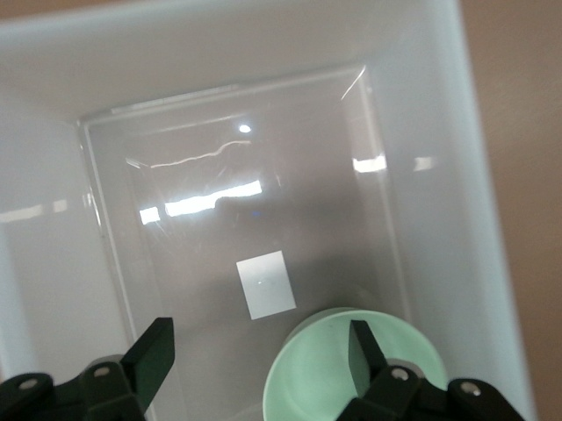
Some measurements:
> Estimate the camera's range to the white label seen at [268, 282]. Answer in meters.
0.261 m
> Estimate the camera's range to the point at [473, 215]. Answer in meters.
0.181 m
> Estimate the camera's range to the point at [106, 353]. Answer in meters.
0.235 m
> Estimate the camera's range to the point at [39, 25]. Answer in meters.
0.153 m
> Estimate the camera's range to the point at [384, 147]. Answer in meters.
0.265 m
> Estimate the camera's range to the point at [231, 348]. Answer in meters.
0.261 m
